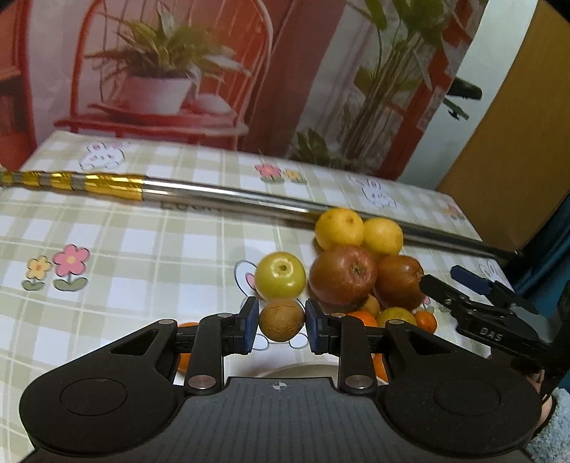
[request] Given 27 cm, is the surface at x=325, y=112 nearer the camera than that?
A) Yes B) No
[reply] B
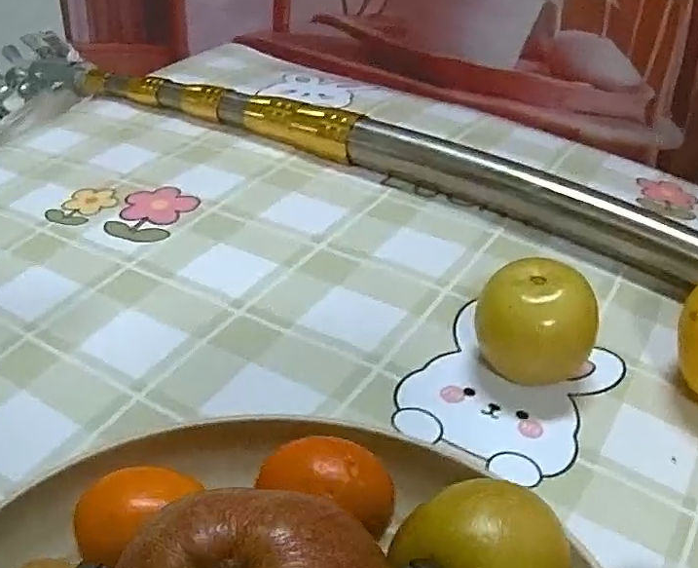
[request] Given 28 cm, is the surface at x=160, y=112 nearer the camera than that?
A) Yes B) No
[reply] B
